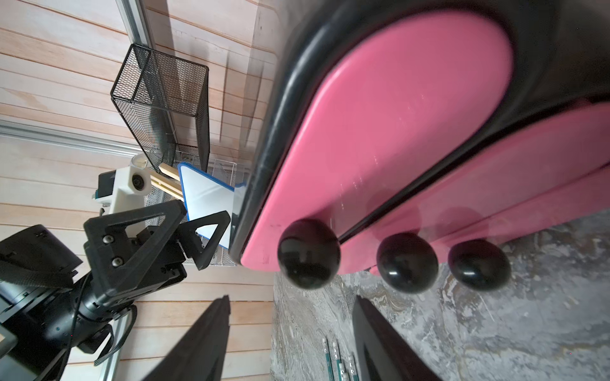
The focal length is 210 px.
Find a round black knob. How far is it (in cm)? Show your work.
Pixel: (308, 249)
Edge pixels: (277, 254), (340, 254)
Size in pixels = 340 - 277 = 63 px
True size: about 2.7 cm
Distance = focal length * true size / size in pixels = 210 * 2.7 / 63 = 9.0 cm
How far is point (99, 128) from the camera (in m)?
0.651
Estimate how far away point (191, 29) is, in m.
0.394
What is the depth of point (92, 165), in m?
0.692
